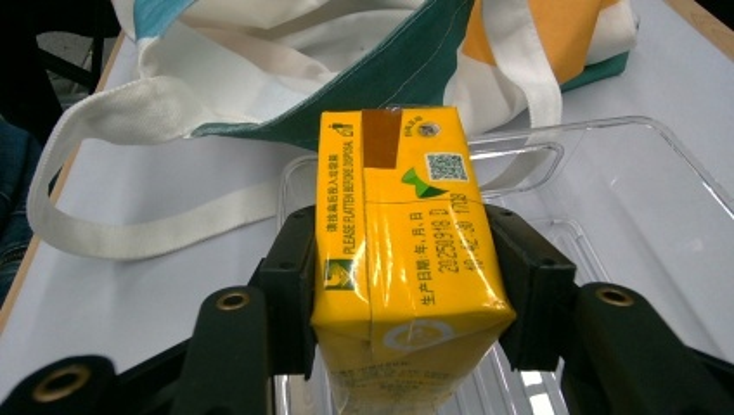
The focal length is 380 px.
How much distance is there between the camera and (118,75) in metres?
0.303

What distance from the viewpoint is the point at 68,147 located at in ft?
0.477

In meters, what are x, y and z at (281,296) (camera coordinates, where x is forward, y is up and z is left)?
(0.071, -0.017, 0.016)

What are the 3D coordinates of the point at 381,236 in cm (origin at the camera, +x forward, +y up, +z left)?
(8.2, -0.6, -0.3)

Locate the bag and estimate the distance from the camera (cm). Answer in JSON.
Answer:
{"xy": [347, 52], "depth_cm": 30.4}

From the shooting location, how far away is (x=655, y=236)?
214 mm

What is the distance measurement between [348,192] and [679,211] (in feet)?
0.764

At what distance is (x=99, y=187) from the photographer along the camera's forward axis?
0.238 meters

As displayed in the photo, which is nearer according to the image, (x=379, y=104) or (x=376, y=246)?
(x=376, y=246)

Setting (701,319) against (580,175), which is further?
(580,175)

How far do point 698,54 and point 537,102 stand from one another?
0.794ft

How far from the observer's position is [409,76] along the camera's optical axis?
0.551 feet

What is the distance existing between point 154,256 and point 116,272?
0.068 feet

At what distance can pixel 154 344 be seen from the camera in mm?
183

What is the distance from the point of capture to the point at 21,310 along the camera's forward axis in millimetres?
192

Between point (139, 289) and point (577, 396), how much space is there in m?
0.206

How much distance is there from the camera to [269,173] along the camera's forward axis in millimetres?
242

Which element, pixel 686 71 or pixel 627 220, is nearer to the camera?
pixel 627 220

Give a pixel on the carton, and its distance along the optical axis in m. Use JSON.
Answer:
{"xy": [399, 225], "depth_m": 0.084}
